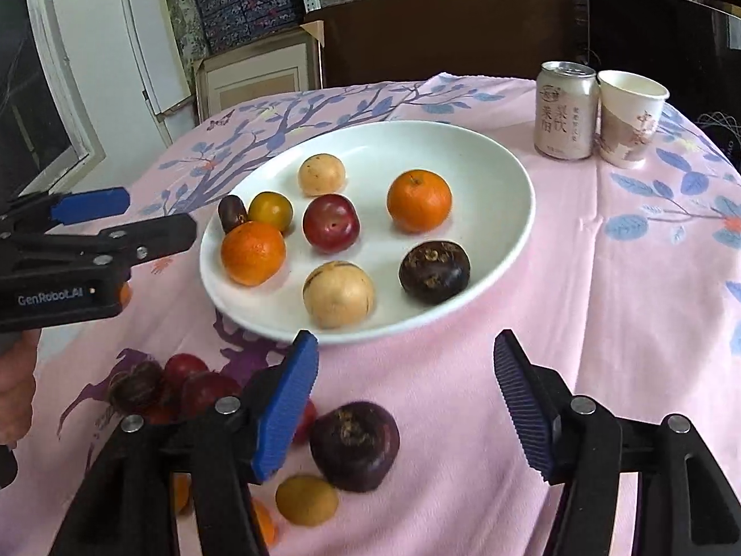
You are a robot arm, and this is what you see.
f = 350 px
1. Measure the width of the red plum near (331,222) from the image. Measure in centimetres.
3.9
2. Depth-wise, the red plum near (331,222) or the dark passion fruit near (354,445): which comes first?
dark passion fruit
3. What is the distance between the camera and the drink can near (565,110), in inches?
11.1
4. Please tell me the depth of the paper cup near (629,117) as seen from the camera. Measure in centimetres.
25.5
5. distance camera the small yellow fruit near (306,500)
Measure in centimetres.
12.0
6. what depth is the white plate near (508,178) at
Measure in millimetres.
259
